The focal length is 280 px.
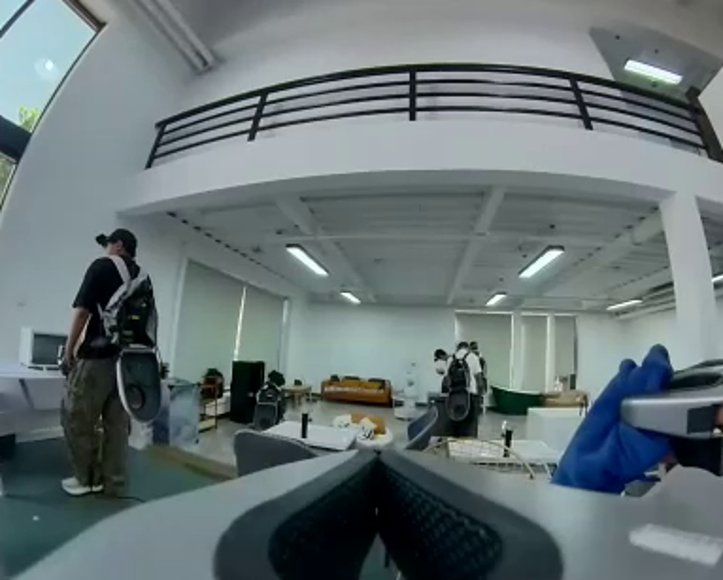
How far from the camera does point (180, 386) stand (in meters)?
2.906

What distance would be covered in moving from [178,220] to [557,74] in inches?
178.11

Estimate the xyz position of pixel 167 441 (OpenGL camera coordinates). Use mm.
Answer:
(-2241, -1683, -2639)

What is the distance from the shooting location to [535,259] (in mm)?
3216

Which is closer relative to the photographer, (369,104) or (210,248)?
(369,104)

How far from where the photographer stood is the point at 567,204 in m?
2.406

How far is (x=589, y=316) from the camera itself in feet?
18.514

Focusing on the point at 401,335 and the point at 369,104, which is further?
the point at 401,335

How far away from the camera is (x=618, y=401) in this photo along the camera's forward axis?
0.183 meters

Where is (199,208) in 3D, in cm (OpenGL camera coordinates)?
(-192.3, 98.7, -311.2)

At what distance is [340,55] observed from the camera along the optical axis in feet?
8.675

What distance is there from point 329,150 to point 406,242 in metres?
1.990

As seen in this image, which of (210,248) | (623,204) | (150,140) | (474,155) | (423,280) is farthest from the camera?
(423,280)

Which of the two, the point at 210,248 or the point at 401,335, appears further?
the point at 401,335

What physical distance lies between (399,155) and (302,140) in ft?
2.611

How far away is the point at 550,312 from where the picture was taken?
19.541 ft

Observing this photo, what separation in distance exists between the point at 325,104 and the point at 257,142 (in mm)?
715

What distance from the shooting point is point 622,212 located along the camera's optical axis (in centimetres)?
228.1

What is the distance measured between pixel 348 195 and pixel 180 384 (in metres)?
2.846

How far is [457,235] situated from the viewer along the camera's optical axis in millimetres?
2958

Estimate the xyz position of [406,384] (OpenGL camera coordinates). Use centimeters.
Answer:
(98.4, -205.0, -591.7)

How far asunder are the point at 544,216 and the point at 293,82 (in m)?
2.928

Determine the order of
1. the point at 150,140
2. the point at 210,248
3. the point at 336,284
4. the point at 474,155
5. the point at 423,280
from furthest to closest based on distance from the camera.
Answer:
the point at 336,284 → the point at 423,280 → the point at 210,248 → the point at 150,140 → the point at 474,155
